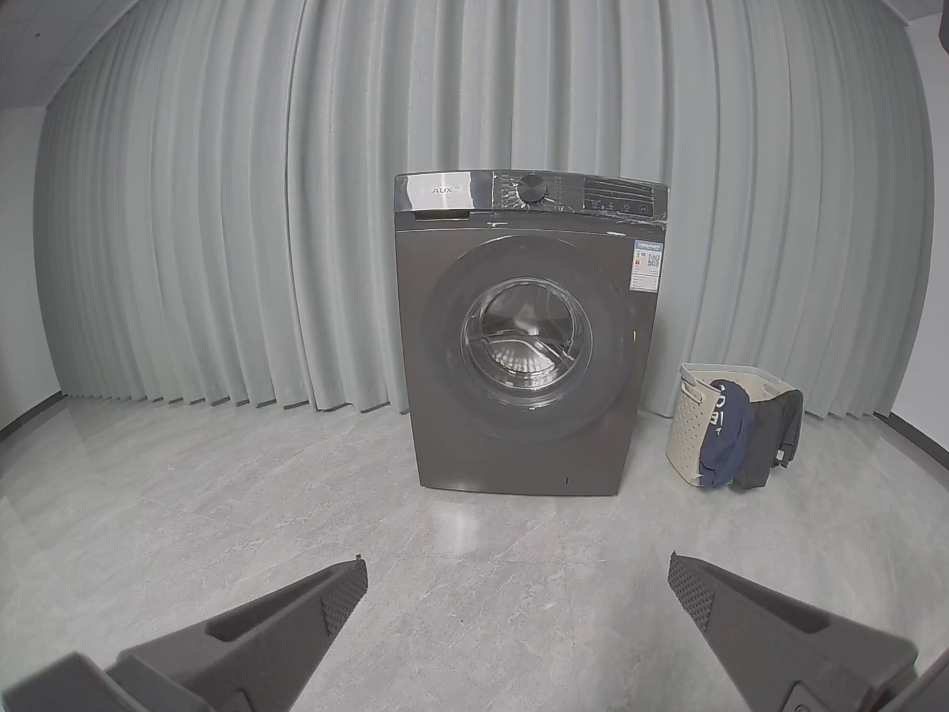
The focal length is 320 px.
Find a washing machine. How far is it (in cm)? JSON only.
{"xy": [526, 278], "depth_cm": 67.1}
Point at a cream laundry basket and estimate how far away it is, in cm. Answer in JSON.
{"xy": [695, 400], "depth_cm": 92.4}
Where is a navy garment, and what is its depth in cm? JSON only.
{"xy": [724, 447], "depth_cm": 78.7}
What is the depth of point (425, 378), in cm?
78.0
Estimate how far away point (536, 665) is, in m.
0.502
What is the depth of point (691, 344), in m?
1.240
